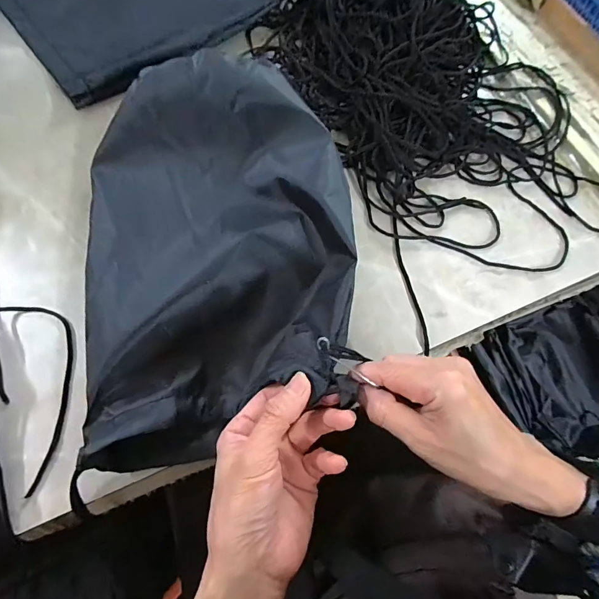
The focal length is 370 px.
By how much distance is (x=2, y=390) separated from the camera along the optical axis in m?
0.354

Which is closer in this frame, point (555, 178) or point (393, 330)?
point (393, 330)

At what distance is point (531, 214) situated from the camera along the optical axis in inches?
16.15

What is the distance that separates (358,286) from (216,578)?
0.851ft

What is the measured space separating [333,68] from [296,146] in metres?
0.163

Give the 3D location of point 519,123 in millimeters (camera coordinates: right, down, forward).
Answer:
(281, -225, 455)

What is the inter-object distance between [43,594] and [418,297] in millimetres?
761

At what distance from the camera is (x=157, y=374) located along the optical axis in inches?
12.83

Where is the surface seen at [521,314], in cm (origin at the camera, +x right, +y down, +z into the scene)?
(23.7, 1.5, 38.5)

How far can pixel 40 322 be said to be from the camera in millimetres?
373

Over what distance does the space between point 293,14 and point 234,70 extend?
19.8cm

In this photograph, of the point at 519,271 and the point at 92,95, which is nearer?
the point at 519,271

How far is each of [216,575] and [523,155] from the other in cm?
50.3

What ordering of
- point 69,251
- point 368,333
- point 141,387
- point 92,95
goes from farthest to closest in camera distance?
point 92,95 → point 69,251 → point 368,333 → point 141,387

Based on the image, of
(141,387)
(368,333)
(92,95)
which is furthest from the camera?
(92,95)

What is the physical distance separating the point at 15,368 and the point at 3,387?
18 mm

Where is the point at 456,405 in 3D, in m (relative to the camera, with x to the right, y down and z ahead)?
(0.094, 0.063, 0.220)

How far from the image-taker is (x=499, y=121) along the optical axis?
451 mm

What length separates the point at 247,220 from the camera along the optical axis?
14.24 inches

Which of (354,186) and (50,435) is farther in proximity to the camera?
(354,186)

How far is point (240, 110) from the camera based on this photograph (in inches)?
15.35

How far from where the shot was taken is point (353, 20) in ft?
1.473

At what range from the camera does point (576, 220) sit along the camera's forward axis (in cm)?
40.2
